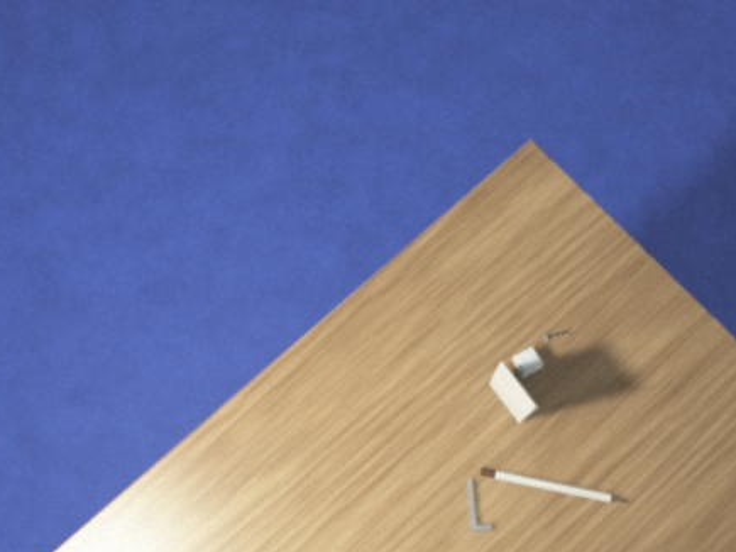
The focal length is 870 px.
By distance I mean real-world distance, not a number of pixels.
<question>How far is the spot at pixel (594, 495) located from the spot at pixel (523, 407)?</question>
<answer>121 millimetres</answer>
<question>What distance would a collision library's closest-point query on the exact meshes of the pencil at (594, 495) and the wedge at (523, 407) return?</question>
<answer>49 millimetres</answer>
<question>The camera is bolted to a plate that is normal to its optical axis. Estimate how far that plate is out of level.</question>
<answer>17 degrees</answer>
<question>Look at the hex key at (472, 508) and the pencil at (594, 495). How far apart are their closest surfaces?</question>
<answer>8 millimetres</answer>
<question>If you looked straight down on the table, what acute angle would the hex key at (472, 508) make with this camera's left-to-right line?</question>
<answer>86 degrees</answer>
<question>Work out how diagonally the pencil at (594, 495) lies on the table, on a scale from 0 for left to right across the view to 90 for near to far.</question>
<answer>12 degrees</answer>
